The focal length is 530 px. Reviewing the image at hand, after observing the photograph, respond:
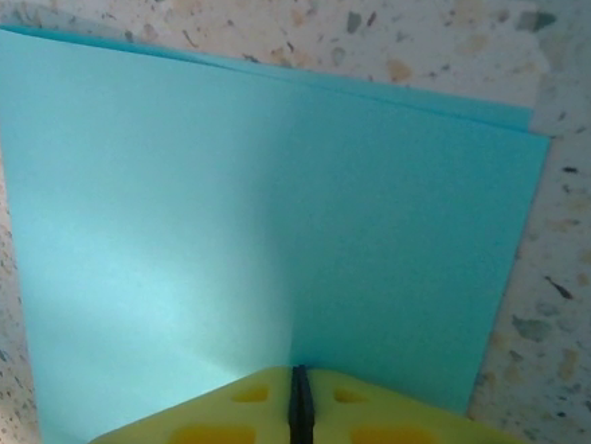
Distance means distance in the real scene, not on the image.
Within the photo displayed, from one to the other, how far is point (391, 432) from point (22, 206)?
0.295 ft

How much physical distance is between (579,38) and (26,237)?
0.370 ft

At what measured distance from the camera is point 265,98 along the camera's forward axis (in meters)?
0.076

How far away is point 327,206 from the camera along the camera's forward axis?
78 mm

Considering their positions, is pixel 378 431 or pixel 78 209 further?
pixel 78 209

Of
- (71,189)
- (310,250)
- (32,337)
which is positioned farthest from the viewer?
(32,337)

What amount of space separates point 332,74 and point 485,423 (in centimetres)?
5.6

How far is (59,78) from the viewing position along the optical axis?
0.307 ft

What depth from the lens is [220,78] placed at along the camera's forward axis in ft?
0.255

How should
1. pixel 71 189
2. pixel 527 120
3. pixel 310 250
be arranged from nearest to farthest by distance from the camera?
1. pixel 527 120
2. pixel 310 250
3. pixel 71 189

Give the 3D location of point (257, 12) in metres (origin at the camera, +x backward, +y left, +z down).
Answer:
(-0.072, 0.005, -0.029)

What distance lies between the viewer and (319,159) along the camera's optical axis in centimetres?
7.6

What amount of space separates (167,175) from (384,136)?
0.039 m

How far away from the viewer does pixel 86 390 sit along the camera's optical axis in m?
0.129

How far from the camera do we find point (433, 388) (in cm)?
8.2

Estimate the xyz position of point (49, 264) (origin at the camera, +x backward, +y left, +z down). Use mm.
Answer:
(-117, 55, 9)

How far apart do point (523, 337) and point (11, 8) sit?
10.2cm

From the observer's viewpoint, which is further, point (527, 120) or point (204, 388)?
point (204, 388)

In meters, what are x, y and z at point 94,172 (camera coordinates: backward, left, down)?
(-0.098, 0.038, -0.009)

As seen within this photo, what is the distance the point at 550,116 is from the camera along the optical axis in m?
0.060

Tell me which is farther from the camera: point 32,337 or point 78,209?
point 32,337

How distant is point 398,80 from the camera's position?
66 mm

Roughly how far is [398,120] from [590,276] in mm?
30
